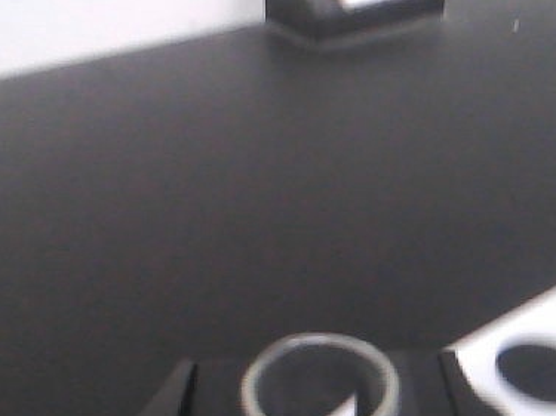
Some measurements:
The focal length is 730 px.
Measured from the camera, the spot at pixel [475, 54] is 23.8 inches away.
The distance from the camera to the spot at pixel [157, 280] is 14.3 inches.
Of the spot at pixel [485, 25] and the spot at pixel [275, 119], the one sitting further away is the spot at pixel [485, 25].
Measured from the camera, the spot at pixel [27, 326] is 13.4 inches away.
